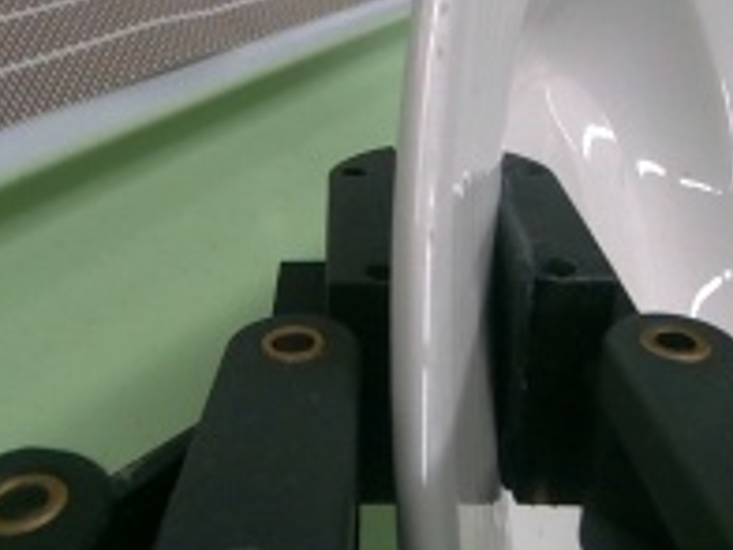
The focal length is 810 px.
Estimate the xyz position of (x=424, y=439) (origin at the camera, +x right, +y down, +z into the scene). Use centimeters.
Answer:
(0.5, 1.5, 7.4)

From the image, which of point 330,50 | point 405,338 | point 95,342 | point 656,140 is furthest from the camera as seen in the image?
point 330,50

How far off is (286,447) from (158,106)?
150mm

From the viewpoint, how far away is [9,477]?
61 millimetres

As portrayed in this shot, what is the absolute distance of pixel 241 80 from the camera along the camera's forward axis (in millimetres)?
199

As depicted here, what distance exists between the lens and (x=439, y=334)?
7.7cm

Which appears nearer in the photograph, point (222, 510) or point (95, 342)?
point (222, 510)

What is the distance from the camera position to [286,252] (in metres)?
0.195

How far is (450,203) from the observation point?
80mm

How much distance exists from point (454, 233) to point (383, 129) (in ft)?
0.543

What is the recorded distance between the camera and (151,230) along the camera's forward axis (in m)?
0.174

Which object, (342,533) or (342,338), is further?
(342,338)

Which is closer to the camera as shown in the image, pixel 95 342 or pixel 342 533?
pixel 342 533

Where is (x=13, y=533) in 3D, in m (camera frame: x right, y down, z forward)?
(-0.024, 0.018, 0.056)

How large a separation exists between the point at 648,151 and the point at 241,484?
0.499ft

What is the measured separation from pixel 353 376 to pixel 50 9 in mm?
155

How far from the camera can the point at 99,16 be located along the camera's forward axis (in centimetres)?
19.6

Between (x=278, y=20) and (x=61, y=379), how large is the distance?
0.138 m

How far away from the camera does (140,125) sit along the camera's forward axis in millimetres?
173

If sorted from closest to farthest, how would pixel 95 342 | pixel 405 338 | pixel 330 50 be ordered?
pixel 405 338, pixel 95 342, pixel 330 50

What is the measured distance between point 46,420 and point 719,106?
0.157 meters

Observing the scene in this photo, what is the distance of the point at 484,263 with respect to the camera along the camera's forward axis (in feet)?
0.297

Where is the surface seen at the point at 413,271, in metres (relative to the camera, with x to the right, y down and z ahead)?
(0.004, 0.000, 0.075)
